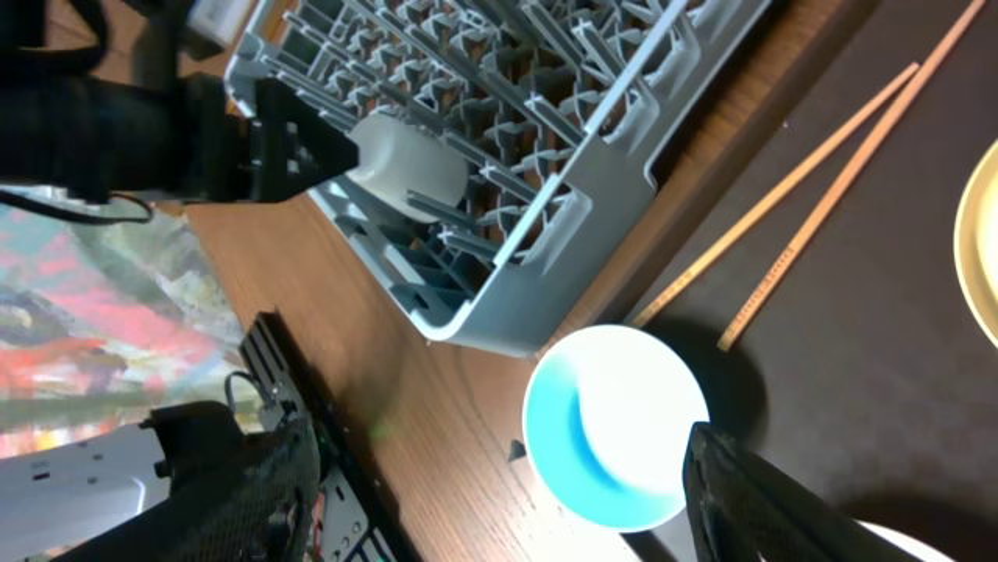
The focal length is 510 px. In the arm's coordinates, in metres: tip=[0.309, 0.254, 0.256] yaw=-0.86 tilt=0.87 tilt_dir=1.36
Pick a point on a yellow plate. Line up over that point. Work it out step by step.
Yellow plate: pixel (975, 239)
Where the gripper would land: (746, 419)
Offset right in the picture ~ 0.114 m
Offset up in the picture ~ 0.092 m
Picture right, in the arm's axes = (cos(yaw), sin(yaw)) = (cos(-0.86), sin(-0.86)) = (0.652, -0.758)
Picture up, in the arm's axes = (-sin(yaw), cos(yaw)) = (0.758, 0.652)
Move = offset right * picture right + offset up * picture up = 0.114 * (0.652, -0.758) + 0.092 * (0.758, 0.652) = (0.144, -0.026) m
Goal = tip + move = (0.309, 0.254) + (0.144, -0.026) = (0.453, 0.228) m
Length of the move = sqrt(0.144**2 + (-0.026)**2) = 0.146 m
Lined up before the move (within 0.02 m)? 0.146 >= 0.02, so no
